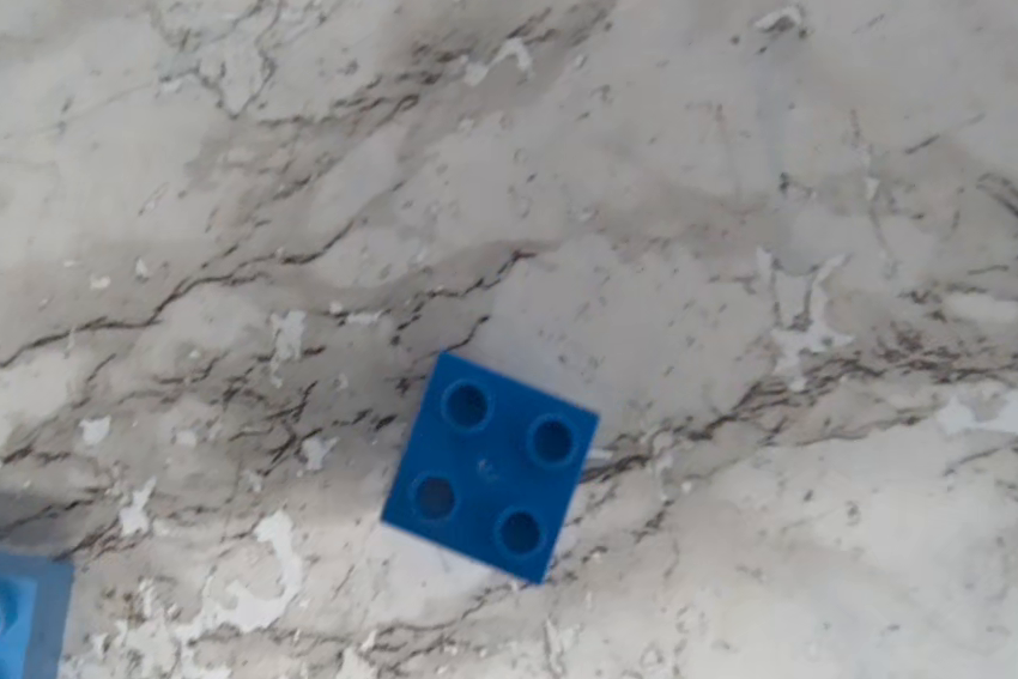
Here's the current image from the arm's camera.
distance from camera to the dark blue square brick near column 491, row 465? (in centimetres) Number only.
14.5
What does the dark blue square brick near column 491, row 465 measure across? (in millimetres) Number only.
31
